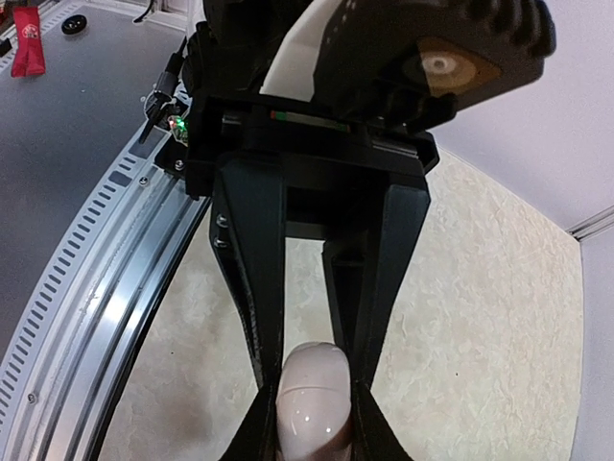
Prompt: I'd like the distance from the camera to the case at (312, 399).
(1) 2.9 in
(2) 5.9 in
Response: 1

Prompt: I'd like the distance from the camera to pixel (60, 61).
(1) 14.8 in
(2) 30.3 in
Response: 1

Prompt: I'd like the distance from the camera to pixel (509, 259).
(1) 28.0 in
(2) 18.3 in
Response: 2

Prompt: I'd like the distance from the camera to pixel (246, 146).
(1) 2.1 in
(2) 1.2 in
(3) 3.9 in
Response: 3

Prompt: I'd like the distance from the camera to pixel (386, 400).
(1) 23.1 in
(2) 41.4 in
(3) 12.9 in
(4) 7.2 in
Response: 3

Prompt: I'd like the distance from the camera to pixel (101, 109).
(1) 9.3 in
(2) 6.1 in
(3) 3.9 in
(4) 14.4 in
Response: 4

